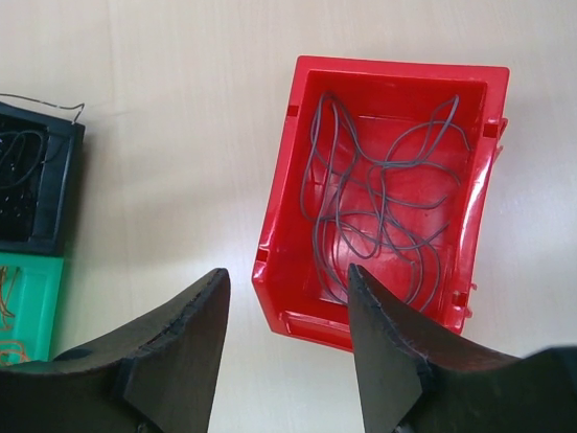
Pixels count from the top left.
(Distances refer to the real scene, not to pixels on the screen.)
Question: How long would a straight line from the point at (335, 231) to the point at (514, 55) be?
Answer: 17.6 cm or so.

Question: The point at (74, 214) is how far from the camera?
Answer: It's roughly 40.2 cm from the lens.

Question: Where in the image can you see the red bin?
Answer: (279, 220)

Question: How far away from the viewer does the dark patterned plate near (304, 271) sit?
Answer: I can't see the dark patterned plate here.

